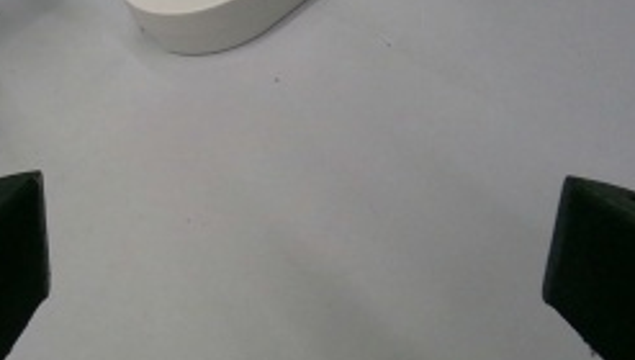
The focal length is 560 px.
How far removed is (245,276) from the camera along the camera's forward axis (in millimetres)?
220

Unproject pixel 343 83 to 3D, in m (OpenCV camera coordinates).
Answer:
(0.011, -0.045, 0.265)

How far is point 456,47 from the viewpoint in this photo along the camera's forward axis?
26.6cm

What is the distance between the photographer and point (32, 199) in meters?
0.08

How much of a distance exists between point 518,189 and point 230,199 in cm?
11.4

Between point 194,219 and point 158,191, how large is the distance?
0.03m

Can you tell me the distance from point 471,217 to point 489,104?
0.180ft

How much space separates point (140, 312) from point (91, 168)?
8.3 cm

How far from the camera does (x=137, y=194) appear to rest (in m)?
0.25

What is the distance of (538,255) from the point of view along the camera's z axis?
8.22 inches

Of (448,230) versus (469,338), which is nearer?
(469,338)

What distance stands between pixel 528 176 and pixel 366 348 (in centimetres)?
9.1

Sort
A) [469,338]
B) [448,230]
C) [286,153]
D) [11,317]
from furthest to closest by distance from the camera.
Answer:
[286,153]
[448,230]
[469,338]
[11,317]

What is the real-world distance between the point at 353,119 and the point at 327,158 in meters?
0.02

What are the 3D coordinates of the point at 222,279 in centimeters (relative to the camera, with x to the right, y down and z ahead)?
(-3.8, 3.9, 22.1)

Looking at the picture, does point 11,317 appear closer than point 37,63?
Yes

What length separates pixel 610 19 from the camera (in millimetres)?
260

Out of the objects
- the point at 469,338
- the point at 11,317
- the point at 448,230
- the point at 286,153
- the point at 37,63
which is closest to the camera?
the point at 11,317

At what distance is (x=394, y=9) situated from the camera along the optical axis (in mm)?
285

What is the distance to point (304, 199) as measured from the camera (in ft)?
0.77

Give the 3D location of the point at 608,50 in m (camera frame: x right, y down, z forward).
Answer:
(0.121, -0.055, 0.252)

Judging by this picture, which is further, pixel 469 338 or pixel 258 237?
pixel 258 237

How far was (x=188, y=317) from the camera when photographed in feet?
0.70
